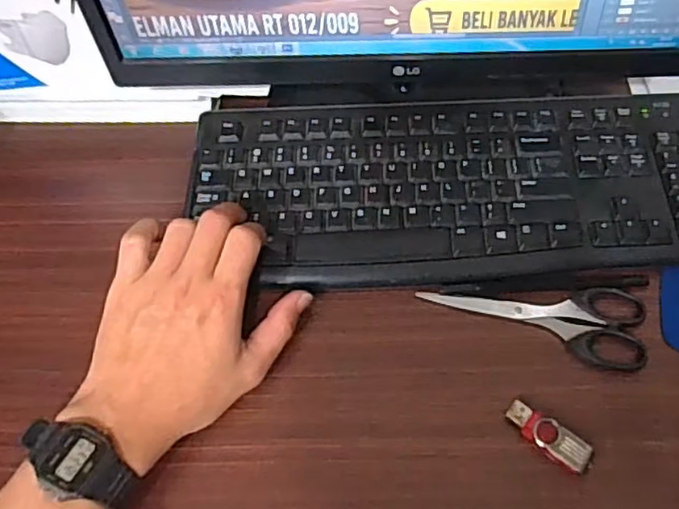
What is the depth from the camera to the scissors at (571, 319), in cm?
42.6
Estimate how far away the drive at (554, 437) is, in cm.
37.8
